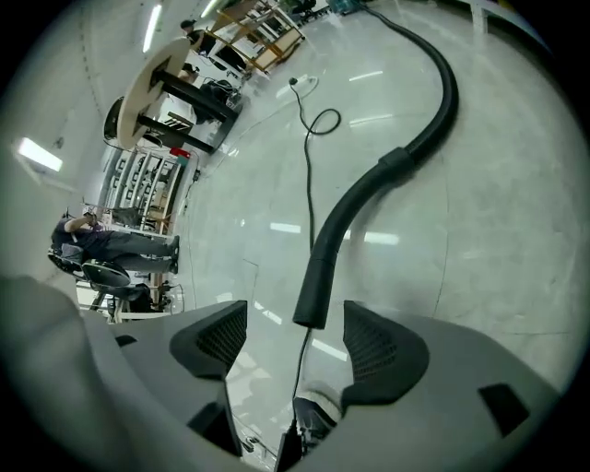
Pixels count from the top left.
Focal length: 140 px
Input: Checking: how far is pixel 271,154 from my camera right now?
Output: 444 millimetres
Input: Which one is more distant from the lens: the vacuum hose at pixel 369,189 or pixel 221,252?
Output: pixel 221,252
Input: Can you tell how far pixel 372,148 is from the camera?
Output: 233 millimetres
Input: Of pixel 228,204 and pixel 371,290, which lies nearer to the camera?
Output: pixel 371,290
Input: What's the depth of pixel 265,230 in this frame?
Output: 390 millimetres
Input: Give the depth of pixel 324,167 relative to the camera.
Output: 300 millimetres
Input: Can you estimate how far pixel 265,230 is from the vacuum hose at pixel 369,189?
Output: 280 millimetres
